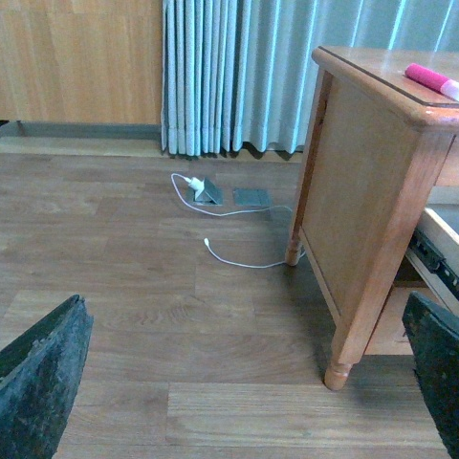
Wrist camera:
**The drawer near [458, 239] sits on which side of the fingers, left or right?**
right

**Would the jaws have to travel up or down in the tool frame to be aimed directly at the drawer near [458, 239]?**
It's down in the gripper's frame.

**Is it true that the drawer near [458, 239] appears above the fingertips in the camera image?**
Yes.

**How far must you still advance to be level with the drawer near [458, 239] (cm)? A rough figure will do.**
28 cm ahead.

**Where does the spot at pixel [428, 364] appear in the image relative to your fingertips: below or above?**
The spot at pixel [428, 364] appears below the fingertips in the image.

